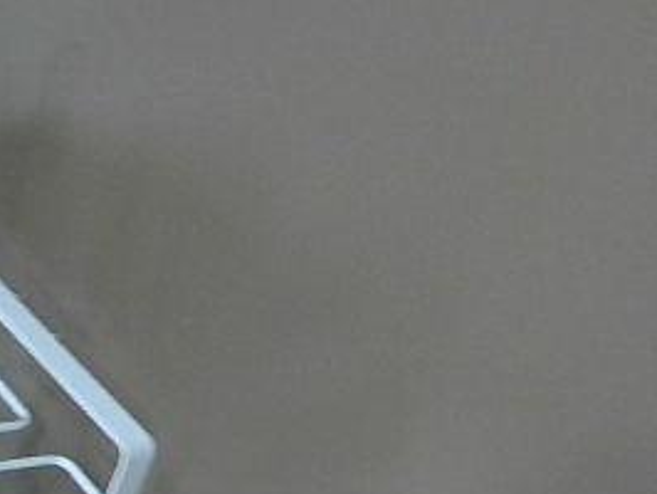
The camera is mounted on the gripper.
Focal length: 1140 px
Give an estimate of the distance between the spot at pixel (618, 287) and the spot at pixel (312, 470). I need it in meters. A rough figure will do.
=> approximately 0.12 m
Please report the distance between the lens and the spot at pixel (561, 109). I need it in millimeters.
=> approximately 295 mm
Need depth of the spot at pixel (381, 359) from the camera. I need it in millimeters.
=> approximately 333 mm
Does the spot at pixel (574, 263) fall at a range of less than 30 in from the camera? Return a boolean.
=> true
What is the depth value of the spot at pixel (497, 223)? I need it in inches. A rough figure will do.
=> approximately 12 in
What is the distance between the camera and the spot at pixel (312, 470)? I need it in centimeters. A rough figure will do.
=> approximately 35 cm
